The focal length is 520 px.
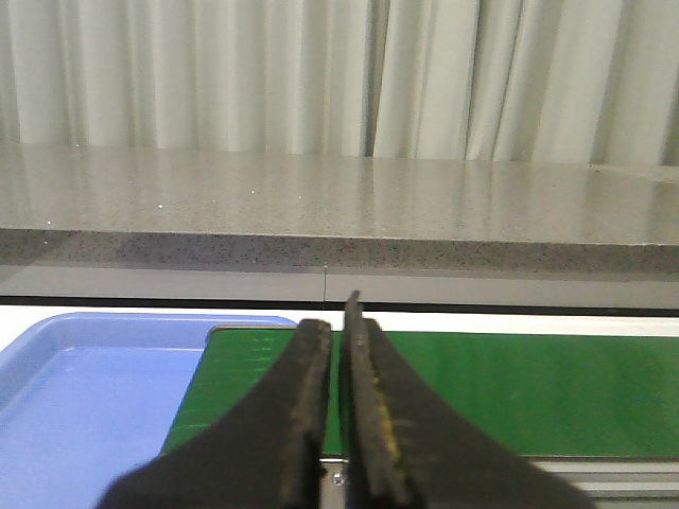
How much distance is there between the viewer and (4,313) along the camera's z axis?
0.604 metres

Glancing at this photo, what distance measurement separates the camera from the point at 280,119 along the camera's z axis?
1.178m

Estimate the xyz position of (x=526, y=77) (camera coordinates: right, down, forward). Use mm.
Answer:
(412, -338, 1157)

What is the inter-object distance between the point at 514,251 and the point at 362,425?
1.905 feet

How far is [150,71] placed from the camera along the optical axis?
111.4cm

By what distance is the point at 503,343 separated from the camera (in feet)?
1.432

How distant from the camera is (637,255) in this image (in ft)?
2.059

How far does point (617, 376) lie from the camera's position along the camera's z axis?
39.1 cm

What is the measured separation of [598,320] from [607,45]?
75.9 cm

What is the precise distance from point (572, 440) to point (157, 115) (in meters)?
1.054

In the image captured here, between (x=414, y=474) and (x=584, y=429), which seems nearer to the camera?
(x=414, y=474)

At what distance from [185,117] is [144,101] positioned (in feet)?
0.292

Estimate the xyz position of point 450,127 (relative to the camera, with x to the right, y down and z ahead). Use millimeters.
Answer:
(250, -235, 1184)

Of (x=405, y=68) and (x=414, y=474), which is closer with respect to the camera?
(x=414, y=474)

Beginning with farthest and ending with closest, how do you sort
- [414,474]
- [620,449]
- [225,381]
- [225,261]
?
[225,261]
[225,381]
[620,449]
[414,474]

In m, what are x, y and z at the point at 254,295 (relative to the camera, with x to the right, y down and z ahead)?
(-0.105, 0.079, 0.636)

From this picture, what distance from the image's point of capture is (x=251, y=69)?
1144mm

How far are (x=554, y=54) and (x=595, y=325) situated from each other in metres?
0.773

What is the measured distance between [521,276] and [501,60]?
26.45 inches

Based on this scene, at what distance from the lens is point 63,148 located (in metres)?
1.129

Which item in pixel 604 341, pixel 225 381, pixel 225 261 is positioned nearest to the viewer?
pixel 225 381

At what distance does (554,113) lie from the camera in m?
1.216
